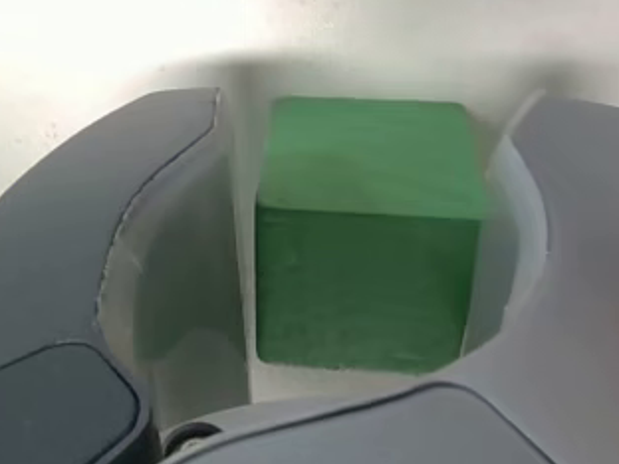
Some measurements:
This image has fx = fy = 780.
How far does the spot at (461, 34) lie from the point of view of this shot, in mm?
155 millimeters
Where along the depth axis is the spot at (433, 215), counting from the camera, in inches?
4.8 inches
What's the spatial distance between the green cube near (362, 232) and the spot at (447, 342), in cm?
2.4 centimeters
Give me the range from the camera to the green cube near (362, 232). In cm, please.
12.3 centimeters
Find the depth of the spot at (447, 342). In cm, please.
13.1 centimeters
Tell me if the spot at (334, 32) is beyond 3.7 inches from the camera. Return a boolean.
true
